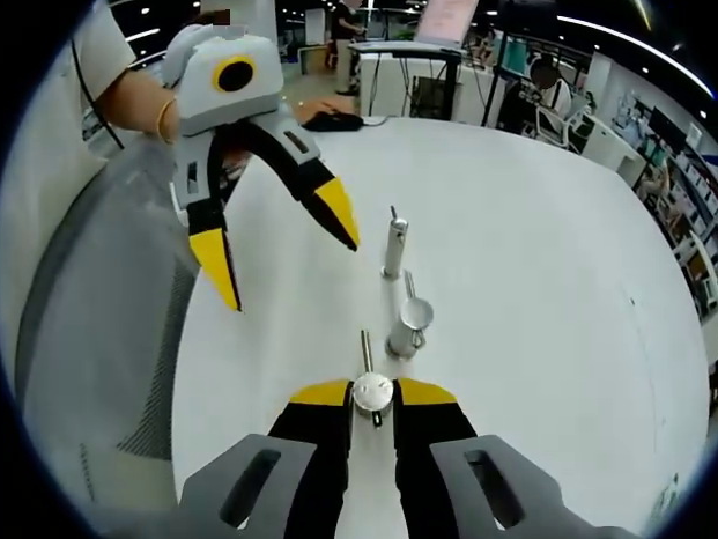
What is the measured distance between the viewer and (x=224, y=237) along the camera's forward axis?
12.3cm

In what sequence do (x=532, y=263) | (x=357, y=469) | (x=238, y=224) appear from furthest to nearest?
(x=238, y=224)
(x=532, y=263)
(x=357, y=469)

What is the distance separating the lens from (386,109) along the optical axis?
1.645 meters

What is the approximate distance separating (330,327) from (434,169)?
0.890 feet

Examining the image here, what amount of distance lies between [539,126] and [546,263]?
210.9 centimetres

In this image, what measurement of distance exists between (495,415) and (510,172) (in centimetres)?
37.5

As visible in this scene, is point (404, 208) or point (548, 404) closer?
point (548, 404)

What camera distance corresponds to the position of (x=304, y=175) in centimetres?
14.8

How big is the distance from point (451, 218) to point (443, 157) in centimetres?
14.9

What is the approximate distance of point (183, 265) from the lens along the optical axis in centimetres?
24.4

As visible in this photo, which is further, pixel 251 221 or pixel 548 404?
pixel 251 221

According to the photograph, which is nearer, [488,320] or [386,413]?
[386,413]

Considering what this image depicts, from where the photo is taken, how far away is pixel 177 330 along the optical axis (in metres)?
0.230

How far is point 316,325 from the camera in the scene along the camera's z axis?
0.195 m

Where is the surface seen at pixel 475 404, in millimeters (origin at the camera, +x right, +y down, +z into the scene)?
(90, 104, 153)

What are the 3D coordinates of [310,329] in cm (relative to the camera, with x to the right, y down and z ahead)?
(-4.0, 4.8, 19.4)

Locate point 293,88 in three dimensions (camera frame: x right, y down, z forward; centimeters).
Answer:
(-113.2, -304.4, 319.7)

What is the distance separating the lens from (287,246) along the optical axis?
0.244m

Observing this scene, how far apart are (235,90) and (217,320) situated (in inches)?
7.41

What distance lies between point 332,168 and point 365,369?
0.892 feet

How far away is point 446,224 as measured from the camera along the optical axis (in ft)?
0.856

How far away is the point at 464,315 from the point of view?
198mm

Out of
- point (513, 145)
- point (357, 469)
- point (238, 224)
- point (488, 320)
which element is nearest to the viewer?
point (357, 469)
